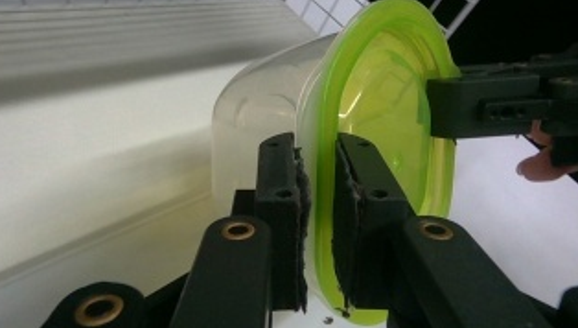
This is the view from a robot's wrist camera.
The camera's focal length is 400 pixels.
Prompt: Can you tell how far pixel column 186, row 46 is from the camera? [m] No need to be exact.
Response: Approximately 0.28 m.

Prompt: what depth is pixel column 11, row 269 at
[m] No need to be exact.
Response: I'd estimate 0.15 m.

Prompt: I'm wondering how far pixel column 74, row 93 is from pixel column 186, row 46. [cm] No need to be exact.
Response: 9 cm or so.

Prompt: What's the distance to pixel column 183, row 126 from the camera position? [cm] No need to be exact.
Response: It's about 23 cm away.

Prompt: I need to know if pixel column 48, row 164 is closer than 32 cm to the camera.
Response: yes

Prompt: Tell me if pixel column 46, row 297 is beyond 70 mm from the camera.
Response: yes

